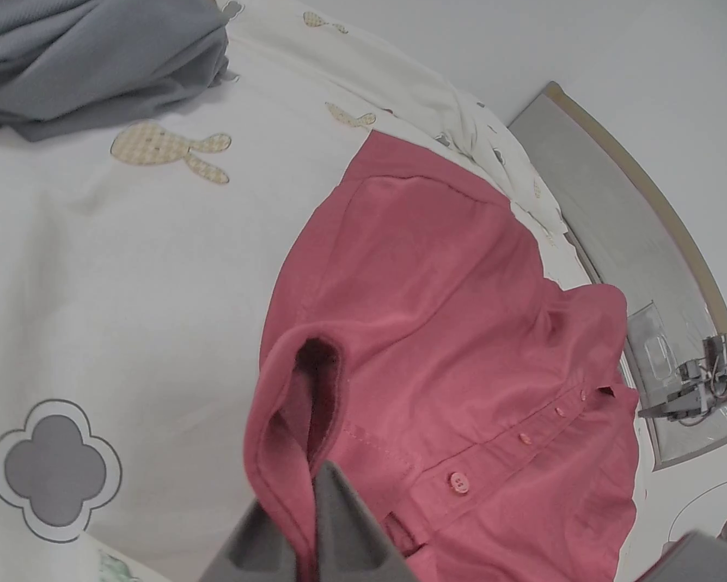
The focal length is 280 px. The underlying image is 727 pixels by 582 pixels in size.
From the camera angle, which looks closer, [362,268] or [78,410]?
[78,410]

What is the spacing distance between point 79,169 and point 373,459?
0.207 meters

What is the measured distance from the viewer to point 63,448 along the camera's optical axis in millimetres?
50

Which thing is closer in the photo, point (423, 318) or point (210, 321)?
point (210, 321)

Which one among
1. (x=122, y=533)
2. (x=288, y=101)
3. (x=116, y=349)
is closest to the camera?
(x=122, y=533)

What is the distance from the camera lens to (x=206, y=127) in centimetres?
17.3

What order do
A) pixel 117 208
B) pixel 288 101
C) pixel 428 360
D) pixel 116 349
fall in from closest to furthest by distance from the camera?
1. pixel 116 349
2. pixel 117 208
3. pixel 428 360
4. pixel 288 101

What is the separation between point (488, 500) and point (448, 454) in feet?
0.131

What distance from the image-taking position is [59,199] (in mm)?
81

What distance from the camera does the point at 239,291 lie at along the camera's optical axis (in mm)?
124

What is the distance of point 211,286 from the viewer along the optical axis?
11.6cm

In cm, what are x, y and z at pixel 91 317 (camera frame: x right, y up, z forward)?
(-10.4, -0.8, 7.5)

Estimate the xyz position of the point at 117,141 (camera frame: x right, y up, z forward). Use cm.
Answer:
(-14.4, 9.8, 11.9)

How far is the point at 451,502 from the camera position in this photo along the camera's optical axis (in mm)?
119

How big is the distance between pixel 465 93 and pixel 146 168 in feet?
3.912

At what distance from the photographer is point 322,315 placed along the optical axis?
121 mm

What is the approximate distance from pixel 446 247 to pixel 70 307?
0.668ft

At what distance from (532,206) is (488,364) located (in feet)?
2.007

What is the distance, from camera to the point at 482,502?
5.06 inches

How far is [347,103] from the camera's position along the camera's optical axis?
0.370 m

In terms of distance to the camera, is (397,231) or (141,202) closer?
(141,202)

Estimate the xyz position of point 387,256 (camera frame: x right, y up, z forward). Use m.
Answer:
(0.014, 0.019, 0.158)

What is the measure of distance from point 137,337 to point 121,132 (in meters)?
0.145
